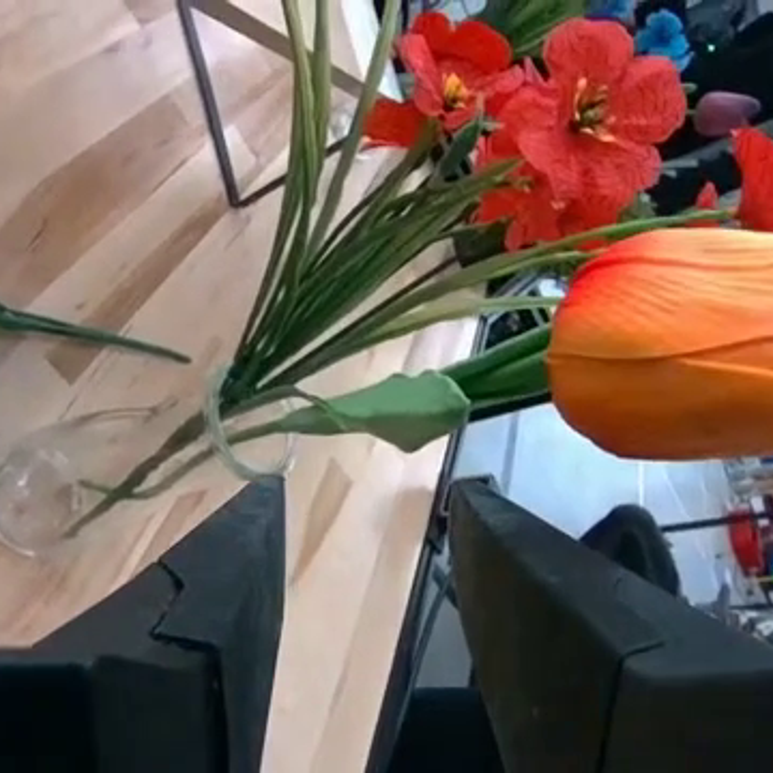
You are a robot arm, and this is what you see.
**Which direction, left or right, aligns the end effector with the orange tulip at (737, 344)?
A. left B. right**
B.

